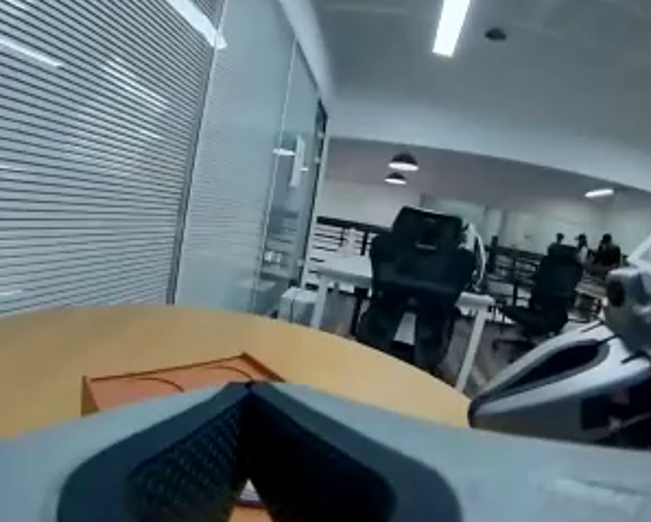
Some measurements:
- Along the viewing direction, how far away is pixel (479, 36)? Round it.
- roughly 356 centimetres
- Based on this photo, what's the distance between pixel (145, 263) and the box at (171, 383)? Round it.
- roughly 87 centimetres
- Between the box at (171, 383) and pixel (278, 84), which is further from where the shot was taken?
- pixel (278, 84)
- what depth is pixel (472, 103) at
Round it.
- roughly 422 centimetres
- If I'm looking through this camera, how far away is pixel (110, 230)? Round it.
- roughly 89 centimetres
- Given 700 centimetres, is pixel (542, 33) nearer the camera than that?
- yes
